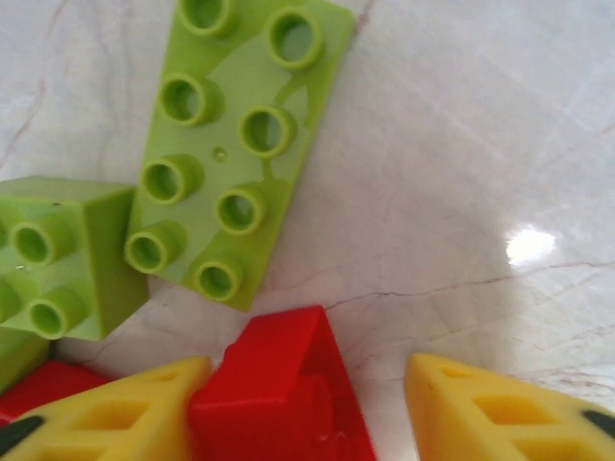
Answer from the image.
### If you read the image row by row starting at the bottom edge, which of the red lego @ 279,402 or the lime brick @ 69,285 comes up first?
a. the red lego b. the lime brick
a. the red lego

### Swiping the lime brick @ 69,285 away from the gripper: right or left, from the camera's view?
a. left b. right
a. left

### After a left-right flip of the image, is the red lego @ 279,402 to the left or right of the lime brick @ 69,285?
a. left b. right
a. left

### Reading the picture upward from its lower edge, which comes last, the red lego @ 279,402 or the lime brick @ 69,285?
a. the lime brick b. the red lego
a. the lime brick

